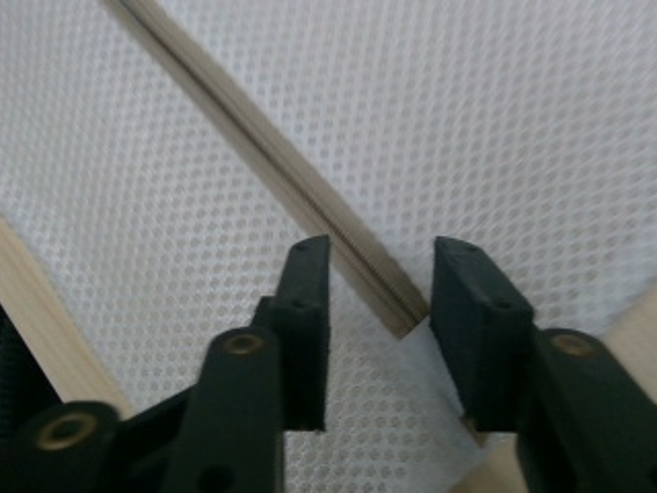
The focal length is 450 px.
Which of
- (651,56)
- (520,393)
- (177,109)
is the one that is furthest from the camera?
(177,109)

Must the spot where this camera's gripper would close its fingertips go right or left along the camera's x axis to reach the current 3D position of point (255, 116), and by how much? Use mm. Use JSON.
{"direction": "left", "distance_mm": 34}

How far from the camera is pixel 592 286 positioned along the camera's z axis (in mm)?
97

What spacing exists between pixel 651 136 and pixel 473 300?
0.086m

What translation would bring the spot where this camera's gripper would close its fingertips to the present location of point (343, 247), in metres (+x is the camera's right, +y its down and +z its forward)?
(-0.009, -0.006, 0.002)

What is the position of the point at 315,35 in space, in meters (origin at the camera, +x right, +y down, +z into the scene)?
(-0.004, -0.061, 0.129)

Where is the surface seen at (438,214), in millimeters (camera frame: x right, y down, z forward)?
(28, -8, 112)

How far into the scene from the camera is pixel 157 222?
5.07 inches

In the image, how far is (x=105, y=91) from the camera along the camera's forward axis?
0.493 feet

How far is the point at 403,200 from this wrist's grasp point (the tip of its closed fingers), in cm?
2.0

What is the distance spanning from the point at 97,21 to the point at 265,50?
0.068m

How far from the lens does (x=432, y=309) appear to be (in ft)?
0.322

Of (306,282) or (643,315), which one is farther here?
(643,315)

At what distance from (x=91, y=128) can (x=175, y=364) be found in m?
0.084

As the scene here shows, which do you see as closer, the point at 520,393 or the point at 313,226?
the point at 520,393

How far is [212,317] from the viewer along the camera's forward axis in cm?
11.8

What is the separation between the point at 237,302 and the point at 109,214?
0.173 feet

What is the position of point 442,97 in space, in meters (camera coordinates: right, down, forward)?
(0.030, -0.039, 0.117)

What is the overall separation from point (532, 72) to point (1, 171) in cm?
17.4

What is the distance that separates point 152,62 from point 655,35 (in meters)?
0.148

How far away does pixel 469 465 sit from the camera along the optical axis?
0.096 metres

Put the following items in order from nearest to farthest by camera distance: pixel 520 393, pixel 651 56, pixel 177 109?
pixel 520 393 < pixel 651 56 < pixel 177 109

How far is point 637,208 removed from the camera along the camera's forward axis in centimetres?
11.7

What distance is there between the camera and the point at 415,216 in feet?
0.369

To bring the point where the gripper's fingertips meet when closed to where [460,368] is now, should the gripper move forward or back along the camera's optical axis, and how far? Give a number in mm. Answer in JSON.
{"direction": "back", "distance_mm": 32}

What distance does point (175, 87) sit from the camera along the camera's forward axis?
0.140 meters

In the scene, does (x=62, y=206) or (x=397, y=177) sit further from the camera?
(x=62, y=206)
